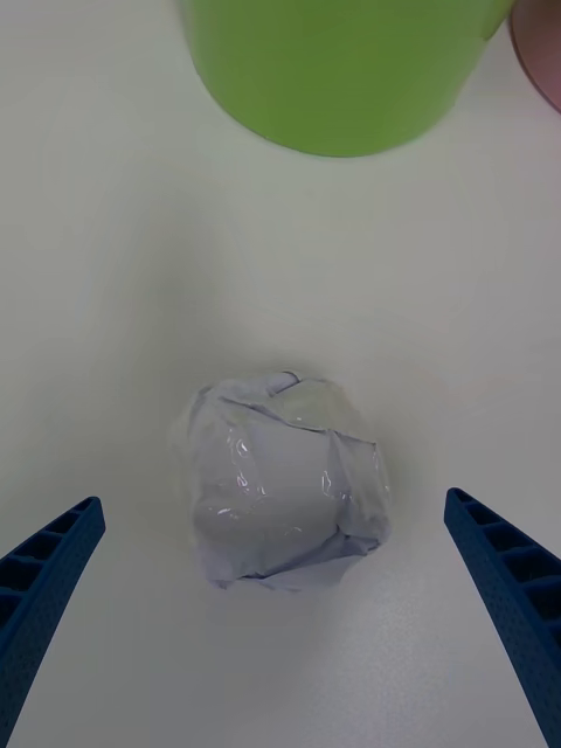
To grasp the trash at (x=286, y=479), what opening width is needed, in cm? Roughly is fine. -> 6 centimeters
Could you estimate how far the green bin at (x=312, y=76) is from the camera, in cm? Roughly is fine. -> 19 centimeters
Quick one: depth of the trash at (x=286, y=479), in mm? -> 132 millimeters
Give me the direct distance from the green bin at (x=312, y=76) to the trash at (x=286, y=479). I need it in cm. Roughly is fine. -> 16 centimeters
